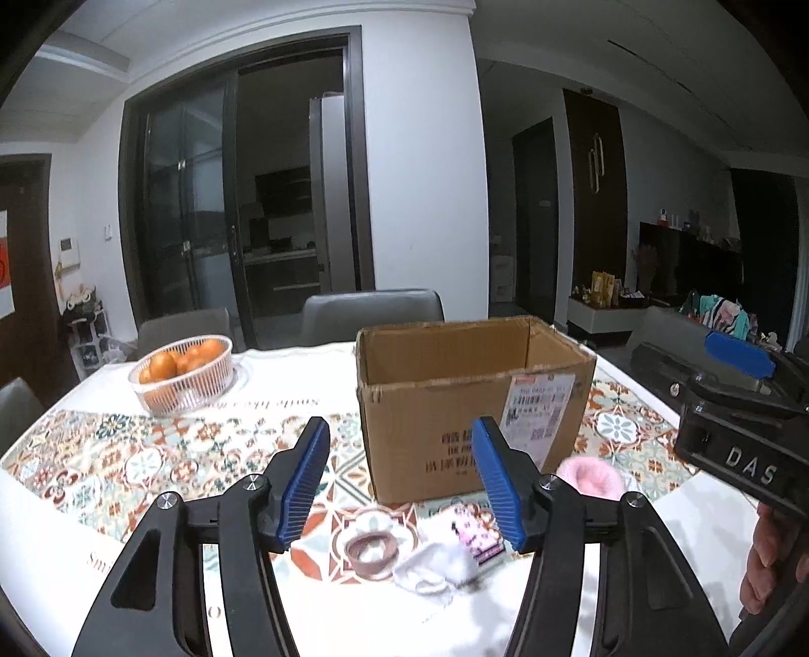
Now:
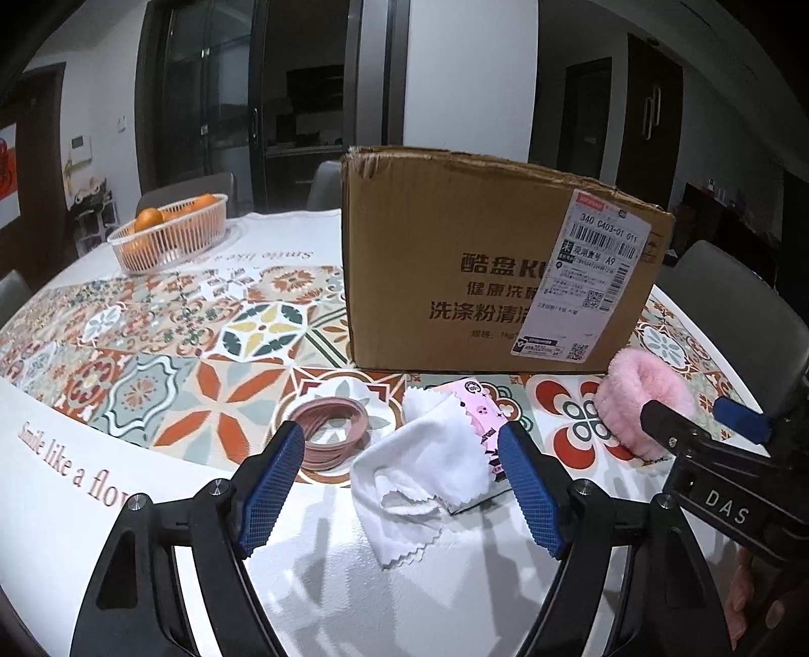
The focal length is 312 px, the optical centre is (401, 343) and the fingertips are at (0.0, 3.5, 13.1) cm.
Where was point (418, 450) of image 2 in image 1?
[431, 556]
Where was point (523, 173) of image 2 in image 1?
[476, 380]
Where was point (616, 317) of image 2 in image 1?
[558, 438]
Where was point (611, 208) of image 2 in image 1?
[541, 378]
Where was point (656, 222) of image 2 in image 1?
[579, 370]
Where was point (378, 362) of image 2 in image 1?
[394, 499]
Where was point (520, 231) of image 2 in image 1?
[477, 413]
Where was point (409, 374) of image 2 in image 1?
[416, 503]
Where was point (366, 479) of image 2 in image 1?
[402, 575]
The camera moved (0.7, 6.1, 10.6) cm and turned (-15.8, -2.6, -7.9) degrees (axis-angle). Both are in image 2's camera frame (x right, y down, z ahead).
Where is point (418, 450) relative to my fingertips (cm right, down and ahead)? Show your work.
Same point in image 1: (431, 556)
Lens distortion: too large to triangulate
Depth by eye ~ 13.9 cm
Right of the camera ~ 0.8 cm
Down from the camera ~ 5.0 cm
Offset = (right, down, depth) - fingertips = (0.8, 5.0, 13.9) - (0.0, 3.5, 13.1) = (0.8, 1.5, 0.8) cm
Would closing now pinch that exact spot? maybe
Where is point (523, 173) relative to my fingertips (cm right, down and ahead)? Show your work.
Same point in image 1: (476, 380)
Lens distortion: too large to triangulate
Depth by eye ~ 13.8 cm
Right of the camera ~ 6.5 cm
Down from the camera ~ -9.1 cm
Offset = (right, down, depth) - fingertips = (6.5, -9.1, 13.8) - (0.0, 3.5, 13.1) = (6.5, -12.6, 0.7) cm
Would closing now pinch that exact spot? no
